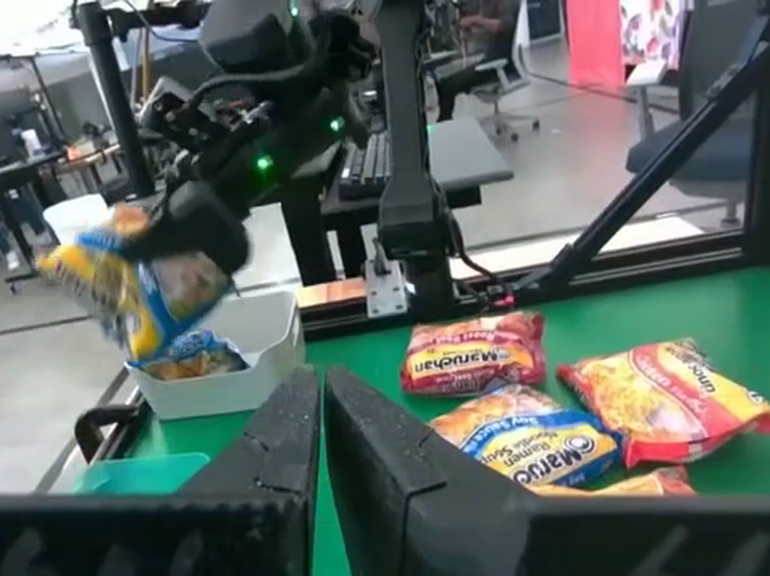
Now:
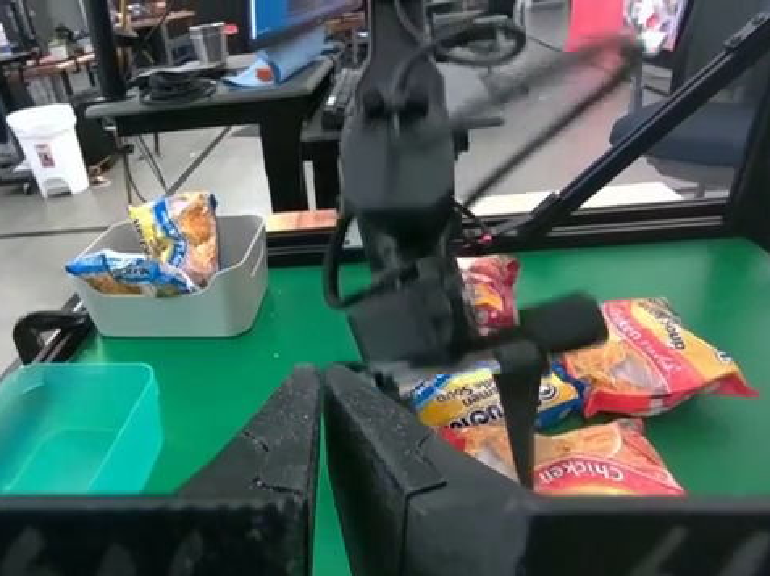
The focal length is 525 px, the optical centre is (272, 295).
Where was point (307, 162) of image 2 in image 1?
[330, 232]
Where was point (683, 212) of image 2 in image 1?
[702, 246]
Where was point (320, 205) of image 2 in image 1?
[348, 274]
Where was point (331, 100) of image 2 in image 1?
[346, 173]
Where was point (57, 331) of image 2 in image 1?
[114, 424]
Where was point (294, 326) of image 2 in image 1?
hidden
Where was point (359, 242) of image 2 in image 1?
[389, 308]
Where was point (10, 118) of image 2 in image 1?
[46, 213]
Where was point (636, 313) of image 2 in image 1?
[663, 359]
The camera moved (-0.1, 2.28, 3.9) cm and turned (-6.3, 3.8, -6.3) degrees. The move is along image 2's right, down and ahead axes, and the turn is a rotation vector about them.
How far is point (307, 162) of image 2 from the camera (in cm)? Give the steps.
Match in image 1: (330, 232)
Lens distortion: small
Without the rotation = (330, 232) rotated by (6.3, -3.8, 6.3) degrees = (306, 178)
Parallax in y = 178 - 162 = 16 px
Pixels from centre = 178 - 295 = -117 px
Depth = (focal length * move down - pixels from centre * move ahead) / parallax = (525 * 2.28 - (-117) * 3.9) / 16 = (1197 - (-456.3)) / 16 = 1653.3 / 16 = 103.3 cm
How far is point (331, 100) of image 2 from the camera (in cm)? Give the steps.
Match in image 1: (346, 173)
Lens distortion: small
Without the rotation = (346, 173) rotated by (6.3, -3.8, 6.3) degrees = (329, 119)
Parallax in y = 119 - 100 = 19 px
Pixels from centre = 119 - 295 = -176 px
Depth = (focal length * move down - pixels from centre * move ahead) / parallax = (525 * 2.28 - (-176) * 3.9) / 19 = (1197 - (-686.4)) / 19 = 1883.4 / 19 = 99.1 cm
